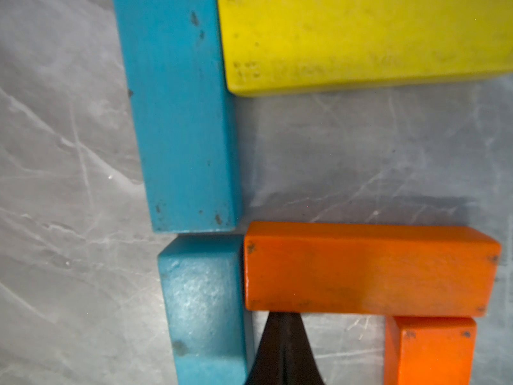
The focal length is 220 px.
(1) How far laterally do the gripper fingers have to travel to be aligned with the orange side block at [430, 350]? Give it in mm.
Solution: right by 57 mm
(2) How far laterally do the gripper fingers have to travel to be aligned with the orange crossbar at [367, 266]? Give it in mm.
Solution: right by 28 mm
